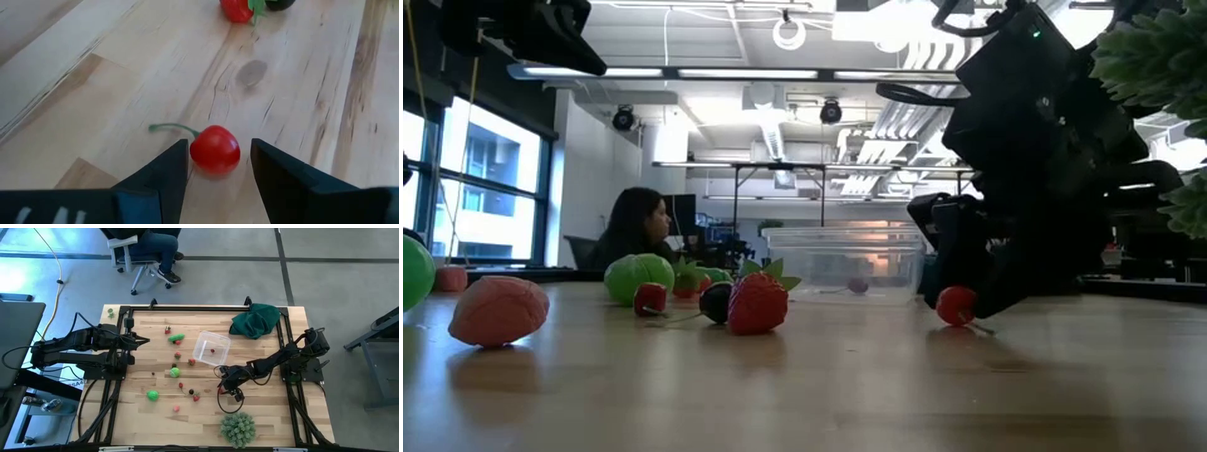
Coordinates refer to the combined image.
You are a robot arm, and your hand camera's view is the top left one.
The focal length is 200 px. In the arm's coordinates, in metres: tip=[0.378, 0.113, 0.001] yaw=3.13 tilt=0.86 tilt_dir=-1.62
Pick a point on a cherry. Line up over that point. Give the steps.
Cherry: at (214, 148)
Where the gripper would land: (222, 148)
Error right in the image ≈ -0.005 m
Error up in the image ≈ -0.003 m
Image right, in the arm's axes = (cos(yaw), sin(yaw)) = (cos(3.13), sin(3.13)) = (-1.000, 0.012)
Image up, in the arm's axes = (-sin(yaw), cos(yaw)) = (-0.012, -1.000)
Move = error right × image right + error up × image up = -0.005 × (-1.000, 0.012) + (-0.003) × (-0.012, -1.000) = (0.005, 0.003) m
New position = tip + move = (0.378, 0.113) + (0.005, 0.003) = (0.383, 0.116) m
Distance to move = √(0.005² + 0.003²) = 0.006 m
Already lined up (within 0.02 m)? 0.006 < 0.02, so yes
